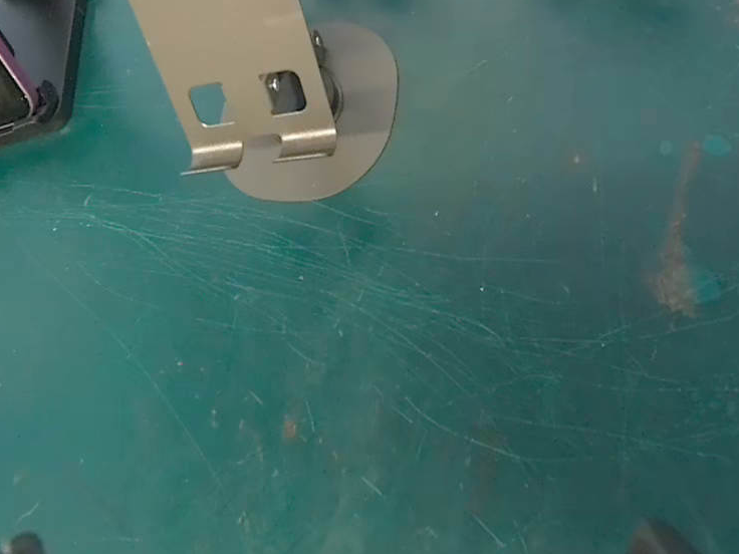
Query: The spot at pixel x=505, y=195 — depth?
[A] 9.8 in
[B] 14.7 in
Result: [A] 9.8 in
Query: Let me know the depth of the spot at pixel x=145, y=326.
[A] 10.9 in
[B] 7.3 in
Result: [A] 10.9 in
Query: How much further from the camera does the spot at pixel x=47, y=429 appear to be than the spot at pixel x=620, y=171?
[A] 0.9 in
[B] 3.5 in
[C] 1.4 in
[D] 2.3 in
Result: [C] 1.4 in
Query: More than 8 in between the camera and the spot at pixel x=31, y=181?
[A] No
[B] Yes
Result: [B] Yes
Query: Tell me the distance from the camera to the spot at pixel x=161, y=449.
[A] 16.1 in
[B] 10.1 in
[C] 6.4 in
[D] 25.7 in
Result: [B] 10.1 in
